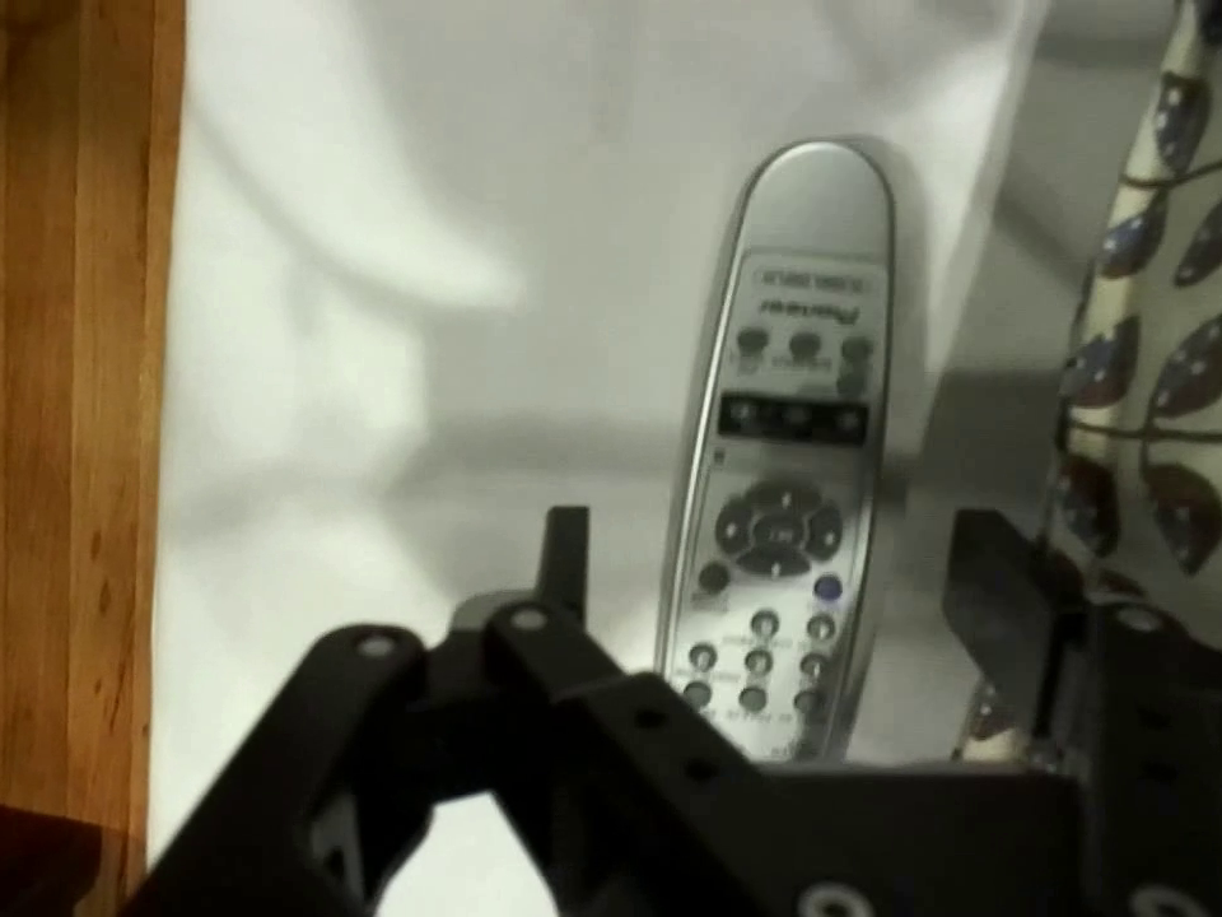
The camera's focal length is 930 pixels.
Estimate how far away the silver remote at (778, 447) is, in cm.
22.2
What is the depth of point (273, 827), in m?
0.086
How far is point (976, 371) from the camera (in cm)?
22.4
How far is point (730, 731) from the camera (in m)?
0.239
